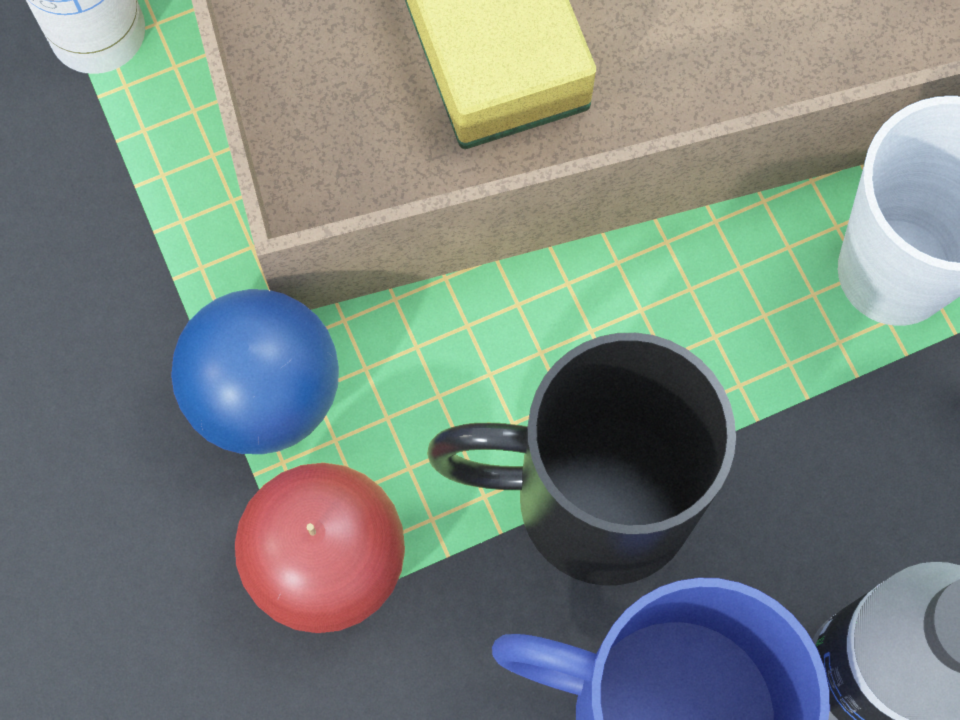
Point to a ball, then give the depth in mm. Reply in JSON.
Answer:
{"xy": [255, 371], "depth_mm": 617}

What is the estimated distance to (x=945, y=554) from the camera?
0.663 metres

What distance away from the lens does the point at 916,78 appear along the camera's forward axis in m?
0.642

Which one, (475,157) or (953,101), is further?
(475,157)

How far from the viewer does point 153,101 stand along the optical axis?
722 millimetres

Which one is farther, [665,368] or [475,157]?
[475,157]

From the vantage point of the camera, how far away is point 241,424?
24.55 inches

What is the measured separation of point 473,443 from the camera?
579 millimetres

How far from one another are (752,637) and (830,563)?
0.063 m

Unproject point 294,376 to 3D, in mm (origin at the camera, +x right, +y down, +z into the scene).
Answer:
(-72, 6, 623)

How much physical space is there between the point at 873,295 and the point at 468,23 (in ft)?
0.672

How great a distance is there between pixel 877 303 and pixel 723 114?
0.372ft

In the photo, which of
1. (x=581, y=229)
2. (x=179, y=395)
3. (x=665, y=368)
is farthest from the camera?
(x=581, y=229)

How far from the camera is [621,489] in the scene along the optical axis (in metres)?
0.666

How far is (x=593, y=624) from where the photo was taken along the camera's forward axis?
0.654m

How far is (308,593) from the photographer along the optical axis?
60.3cm

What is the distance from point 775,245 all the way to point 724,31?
0.104 meters

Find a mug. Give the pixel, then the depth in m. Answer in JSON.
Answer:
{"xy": [685, 659], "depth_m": 0.646}

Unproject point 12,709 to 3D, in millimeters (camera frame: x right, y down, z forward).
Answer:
(-187, 139, 644)
